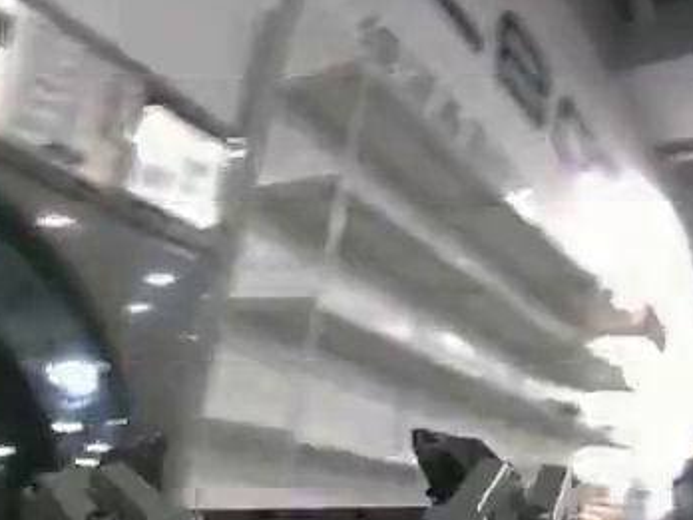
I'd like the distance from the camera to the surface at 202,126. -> roughly 0.64m
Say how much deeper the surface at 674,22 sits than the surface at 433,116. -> roughly 1.95m
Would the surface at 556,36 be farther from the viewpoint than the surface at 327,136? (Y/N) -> Y
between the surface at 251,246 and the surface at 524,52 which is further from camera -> the surface at 524,52
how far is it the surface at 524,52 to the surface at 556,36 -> roughly 0.49m
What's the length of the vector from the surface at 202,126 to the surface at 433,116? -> roughly 2.31m
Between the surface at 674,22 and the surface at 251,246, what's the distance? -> roughly 4.14m
